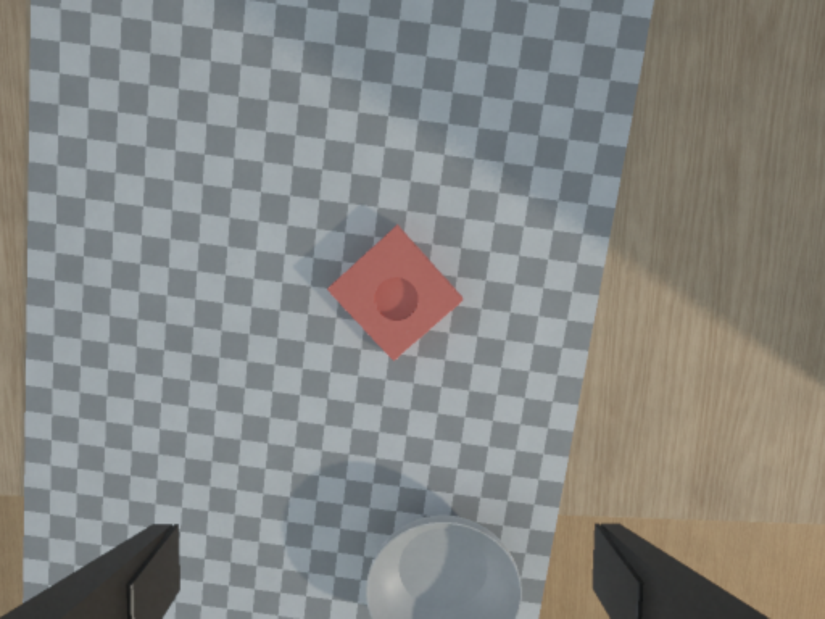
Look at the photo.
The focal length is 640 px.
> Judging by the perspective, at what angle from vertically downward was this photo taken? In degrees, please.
11
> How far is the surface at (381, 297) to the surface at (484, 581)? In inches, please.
9.2
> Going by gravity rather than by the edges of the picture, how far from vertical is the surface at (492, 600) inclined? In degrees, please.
51
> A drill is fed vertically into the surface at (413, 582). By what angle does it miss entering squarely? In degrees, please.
1
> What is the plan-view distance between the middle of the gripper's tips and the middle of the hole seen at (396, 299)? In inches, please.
0.6
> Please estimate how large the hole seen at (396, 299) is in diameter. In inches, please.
1.2
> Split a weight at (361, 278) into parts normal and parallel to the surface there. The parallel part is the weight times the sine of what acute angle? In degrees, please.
0
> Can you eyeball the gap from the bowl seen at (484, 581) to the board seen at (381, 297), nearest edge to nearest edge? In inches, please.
4.5
